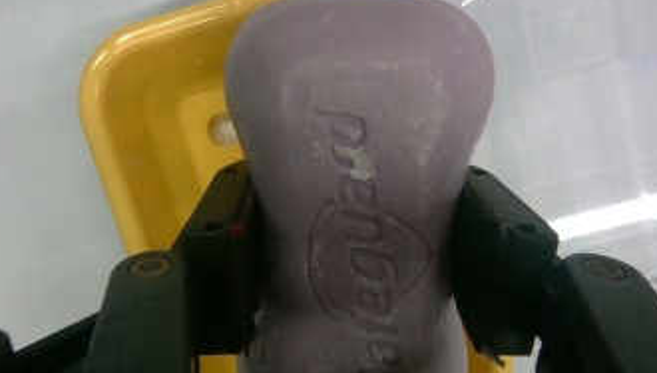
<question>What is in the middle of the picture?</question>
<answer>a bar of soap</answer>
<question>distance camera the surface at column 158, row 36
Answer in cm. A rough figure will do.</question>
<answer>10 cm</answer>
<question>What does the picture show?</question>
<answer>A black gripper holds a purple bar of soap above a yellow dish on a pale surface.</answer>
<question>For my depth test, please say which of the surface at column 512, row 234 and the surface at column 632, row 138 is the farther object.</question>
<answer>The surface at column 632, row 138</answer>
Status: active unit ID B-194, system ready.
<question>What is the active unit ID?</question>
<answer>The active unit ID is B-194.</answer>
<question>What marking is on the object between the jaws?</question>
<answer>embossed Safeguard lettering and logo</answer>
